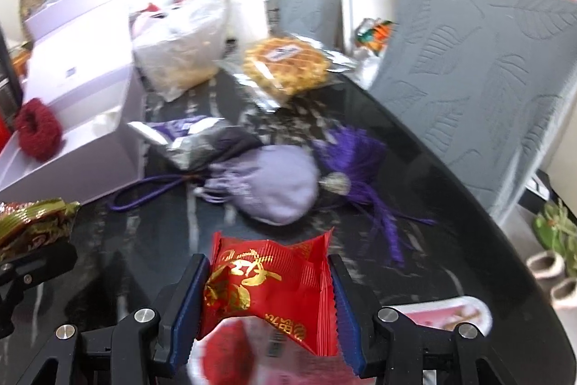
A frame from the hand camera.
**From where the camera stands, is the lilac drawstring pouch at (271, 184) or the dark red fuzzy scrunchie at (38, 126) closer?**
Depth-wise, of the lilac drawstring pouch at (271, 184) and the dark red fuzzy scrunchie at (38, 126), the nearer is the lilac drawstring pouch.

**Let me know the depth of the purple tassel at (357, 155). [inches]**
The camera is separated from the purple tassel at (357, 155) by 8.6in.

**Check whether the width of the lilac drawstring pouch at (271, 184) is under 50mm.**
no

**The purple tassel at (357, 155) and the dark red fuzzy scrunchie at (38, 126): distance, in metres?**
The distance separating the purple tassel at (357, 155) and the dark red fuzzy scrunchie at (38, 126) is roughly 0.412m.

